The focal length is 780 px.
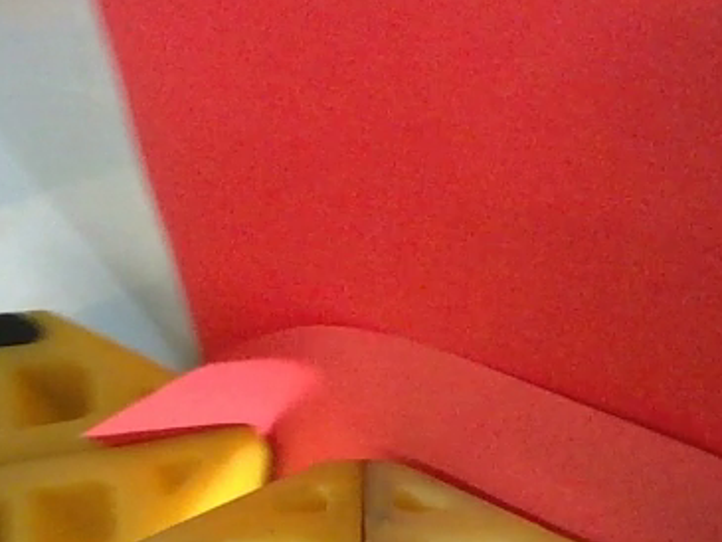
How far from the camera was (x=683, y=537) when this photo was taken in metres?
0.072

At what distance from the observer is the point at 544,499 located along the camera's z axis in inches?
3.20

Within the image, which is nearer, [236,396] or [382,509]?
[382,509]

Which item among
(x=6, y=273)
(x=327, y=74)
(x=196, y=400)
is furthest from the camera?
(x=6, y=273)

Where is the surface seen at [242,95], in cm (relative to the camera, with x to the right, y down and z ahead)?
(-1.6, -2.4, 10.4)

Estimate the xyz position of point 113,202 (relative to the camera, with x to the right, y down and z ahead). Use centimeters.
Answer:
(-4.6, -1.3, 14.2)

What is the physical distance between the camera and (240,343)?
126 millimetres

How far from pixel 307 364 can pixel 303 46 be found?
43 mm

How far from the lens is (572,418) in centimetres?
8.0

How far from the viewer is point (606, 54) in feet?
0.212

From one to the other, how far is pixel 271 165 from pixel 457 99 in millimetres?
35

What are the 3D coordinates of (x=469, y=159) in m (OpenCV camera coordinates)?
(0.011, -0.012, 0.080)

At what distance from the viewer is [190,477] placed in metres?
0.109

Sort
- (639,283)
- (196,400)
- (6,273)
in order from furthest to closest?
(6,273) > (196,400) > (639,283)

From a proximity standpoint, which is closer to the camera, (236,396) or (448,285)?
(448,285)

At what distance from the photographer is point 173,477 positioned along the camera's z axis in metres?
0.109

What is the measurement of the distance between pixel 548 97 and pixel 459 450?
0.041 meters

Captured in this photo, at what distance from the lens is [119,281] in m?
0.153

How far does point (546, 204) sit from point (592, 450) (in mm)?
25

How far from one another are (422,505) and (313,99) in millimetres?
48

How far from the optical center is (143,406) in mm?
111

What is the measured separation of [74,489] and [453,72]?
7.2 cm

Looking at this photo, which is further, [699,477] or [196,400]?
[196,400]
